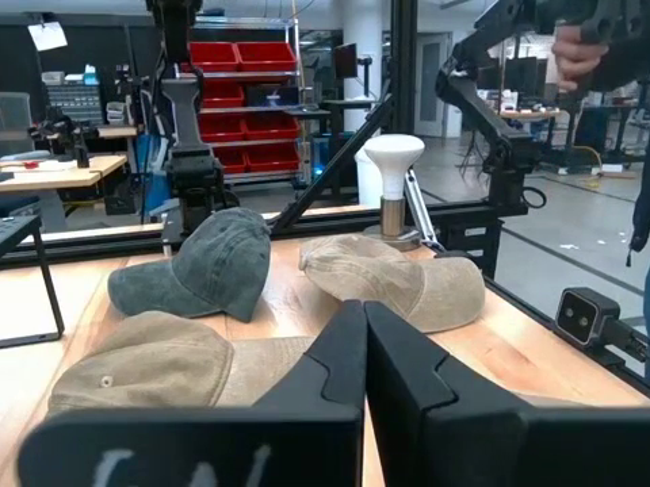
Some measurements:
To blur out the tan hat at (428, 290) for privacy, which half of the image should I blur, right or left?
right
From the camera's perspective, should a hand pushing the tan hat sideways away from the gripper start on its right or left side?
left
